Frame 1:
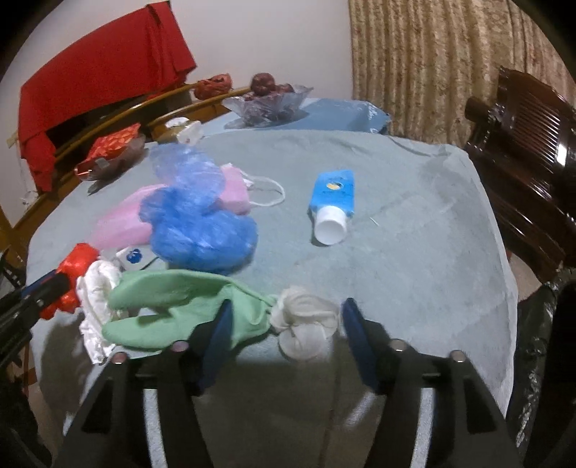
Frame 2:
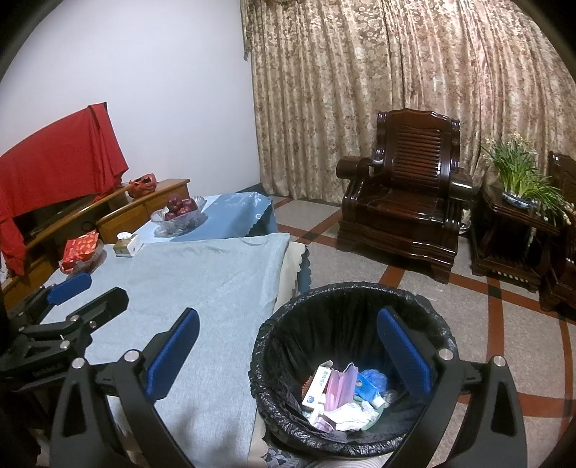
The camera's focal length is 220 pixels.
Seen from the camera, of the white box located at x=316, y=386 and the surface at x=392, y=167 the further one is the surface at x=392, y=167.
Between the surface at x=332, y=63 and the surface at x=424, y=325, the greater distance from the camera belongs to the surface at x=332, y=63.
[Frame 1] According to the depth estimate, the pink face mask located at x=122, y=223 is 18 centimeters from the camera.
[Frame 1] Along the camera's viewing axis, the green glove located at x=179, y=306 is 13 centimeters out.
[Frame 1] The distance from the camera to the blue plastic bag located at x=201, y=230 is 16 centimeters.
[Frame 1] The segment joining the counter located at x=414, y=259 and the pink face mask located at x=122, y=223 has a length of 28 centimeters.
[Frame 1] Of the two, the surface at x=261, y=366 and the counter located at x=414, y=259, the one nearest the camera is the surface at x=261, y=366.
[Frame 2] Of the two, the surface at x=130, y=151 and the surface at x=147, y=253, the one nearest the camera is the surface at x=147, y=253.
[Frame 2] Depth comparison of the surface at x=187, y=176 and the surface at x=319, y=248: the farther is the surface at x=187, y=176.
